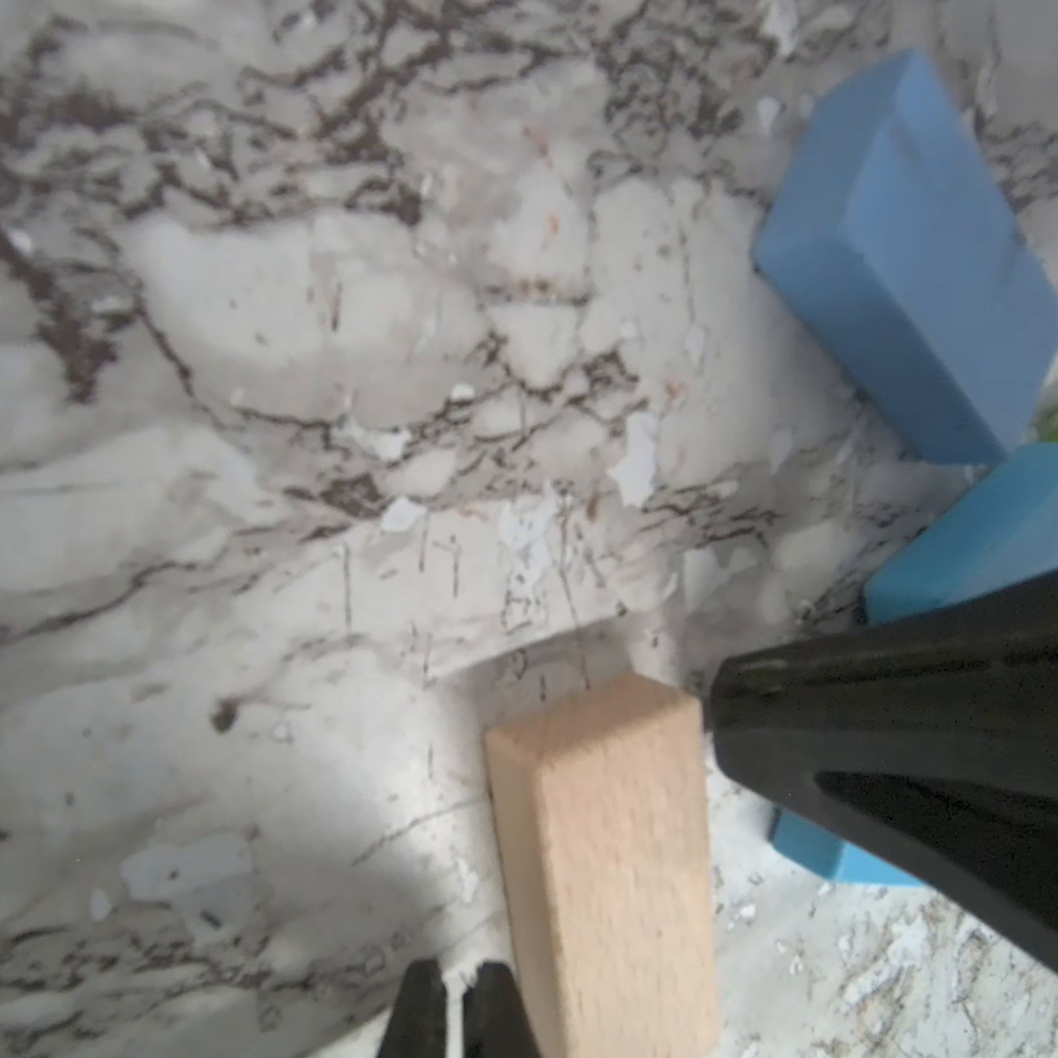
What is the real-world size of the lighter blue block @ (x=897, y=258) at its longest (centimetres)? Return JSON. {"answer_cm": 6.5}
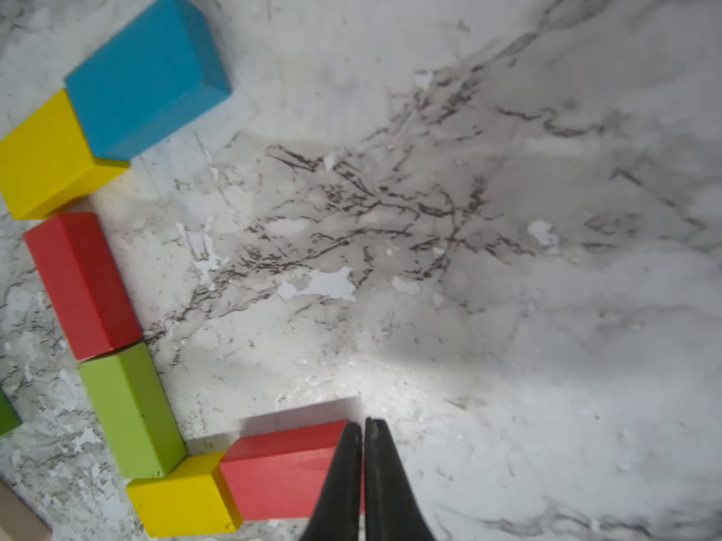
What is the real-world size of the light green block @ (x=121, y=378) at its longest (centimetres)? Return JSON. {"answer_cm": 6.0}
